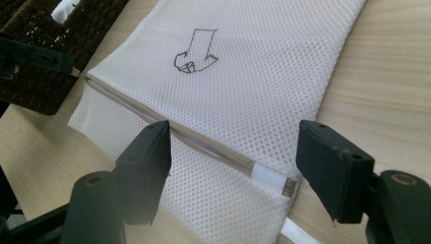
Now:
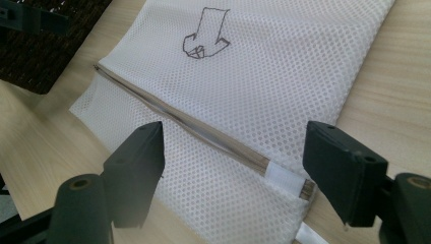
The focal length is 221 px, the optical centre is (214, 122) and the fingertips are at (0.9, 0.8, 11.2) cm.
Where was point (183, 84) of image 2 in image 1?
[174, 96]
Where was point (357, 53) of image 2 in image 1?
[327, 61]
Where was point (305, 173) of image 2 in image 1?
[287, 172]
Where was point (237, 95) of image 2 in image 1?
[224, 104]
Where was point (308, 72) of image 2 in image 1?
[287, 81]
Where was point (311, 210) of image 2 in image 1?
[294, 206]
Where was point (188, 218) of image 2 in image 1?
[185, 219]
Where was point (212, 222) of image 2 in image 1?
[207, 222]
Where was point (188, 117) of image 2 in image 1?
[180, 126]
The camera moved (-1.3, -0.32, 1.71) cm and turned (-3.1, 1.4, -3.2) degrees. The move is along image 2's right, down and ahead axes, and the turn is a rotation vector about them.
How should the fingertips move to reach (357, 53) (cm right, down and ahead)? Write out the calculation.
Match in image 1: (327, 61)
Lens distortion: small
Corrected for the turn = (327, 61) rotated by (3.1, -1.4, 3.2) degrees = (326, 55)
Parallax in x = 326 − 357 = -31 px
Pixels from centre = 326 − 214 = 112 px
Depth = (focal length × move right − pixels from centre × move ahead) / parallax = (221 × (-1.3) − 112 × 1.71) / (-31) = (-287.3 − 191.52) / (-31) = -478.82 / (-31) = 15.4 cm
Right of the camera = (x − centre x) × depth / focal length = (357 − 214) × 15.4 / 221 = 10.0 cm
Down from the camera = (y − centre y) × depth / focal length = (53 − 122) × 15.4 / 221 = -4.8 cm
From the fingertips = (right, down, depth) − fingertips = (10.0, -4.8, 15.4) − (0.9, 0.8, 11.2) = (9.1, -5.6, 4.2) cm
Between the fingers? no
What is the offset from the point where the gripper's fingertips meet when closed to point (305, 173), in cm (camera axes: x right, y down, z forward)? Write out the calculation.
Match in image 1: (287, 172)
Lens distortion: small
Corrected for the turn = (287, 172) rotated by (3.1, -1.4, 3.2) degrees = (278, 163)
Parallax in x = 278 − 305 = -27 px
Pixels from centre = 278 − 214 = 64 px
Depth = (focal length × move right − pixels from centre × move ahead) / parallax = (221 × (-1.3) − 64 × 1.71) / (-27) = (-287.3 − 109.44) / (-27) = -396.74 / (-27) = 14.7 cm
Right of the camera = (x − centre x) × depth / focal length = (305 − 214) × 14.7 / 221 = 6.1 cm
Down from the camera = (y − centre y) × depth / focal length = (173 − 122) × 14.7 / 221 = 3.4 cm
From the fingertips = (right, down, depth) − fingertips = (6.1, 3.4, 14.7) − (0.9, 0.8, 11.2) = (5.2, 2.6, 3.5) cm
Between the fingers? no
